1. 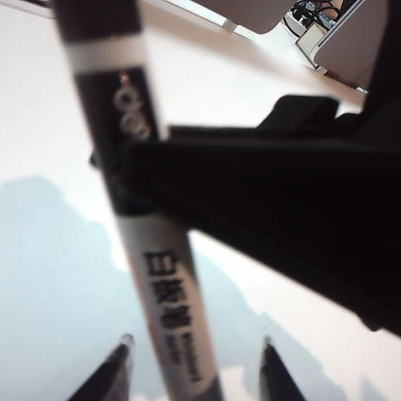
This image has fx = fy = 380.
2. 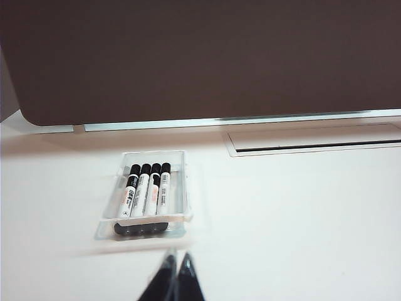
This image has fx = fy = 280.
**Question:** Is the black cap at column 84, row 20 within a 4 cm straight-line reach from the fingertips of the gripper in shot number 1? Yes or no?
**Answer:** no

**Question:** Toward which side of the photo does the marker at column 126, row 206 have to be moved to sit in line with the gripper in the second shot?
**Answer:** right

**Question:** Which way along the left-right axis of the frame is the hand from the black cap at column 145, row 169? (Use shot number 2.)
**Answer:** right

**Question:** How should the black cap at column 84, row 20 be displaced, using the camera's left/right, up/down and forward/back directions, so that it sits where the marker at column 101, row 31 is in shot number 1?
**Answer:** 0.2 cm to the right, 0.1 cm down, 0.1 cm forward

